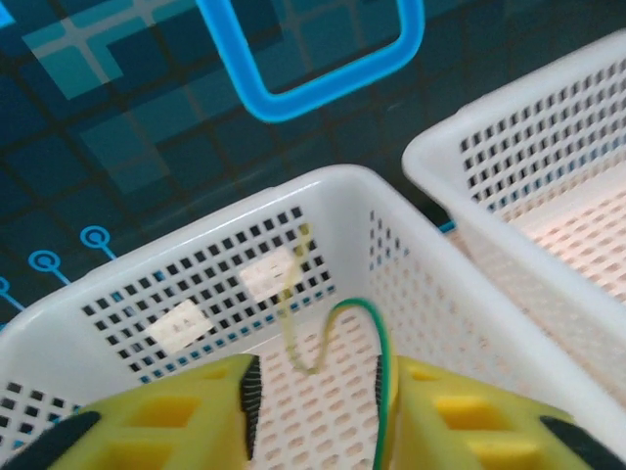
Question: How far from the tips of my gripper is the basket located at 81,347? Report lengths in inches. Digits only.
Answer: 9.3

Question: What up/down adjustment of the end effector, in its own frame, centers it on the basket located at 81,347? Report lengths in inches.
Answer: down by 4.5

